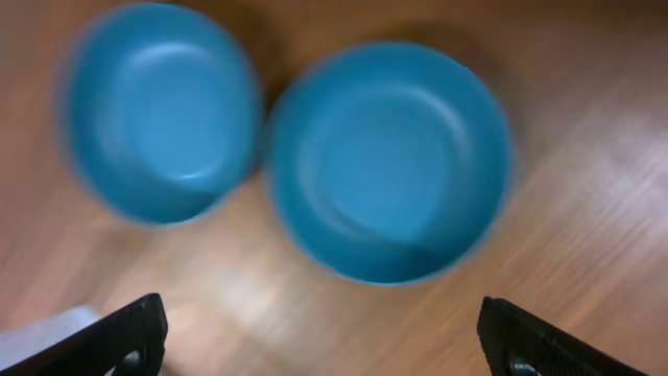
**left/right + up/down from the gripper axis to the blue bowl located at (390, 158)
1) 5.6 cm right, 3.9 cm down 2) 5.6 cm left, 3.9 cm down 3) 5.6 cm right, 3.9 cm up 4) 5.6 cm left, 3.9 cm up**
1

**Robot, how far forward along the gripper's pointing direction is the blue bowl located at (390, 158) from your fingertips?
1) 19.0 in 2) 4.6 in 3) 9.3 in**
3

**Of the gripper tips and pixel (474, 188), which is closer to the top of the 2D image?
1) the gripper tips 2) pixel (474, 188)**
2

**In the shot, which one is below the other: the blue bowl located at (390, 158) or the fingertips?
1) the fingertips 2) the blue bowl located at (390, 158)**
1

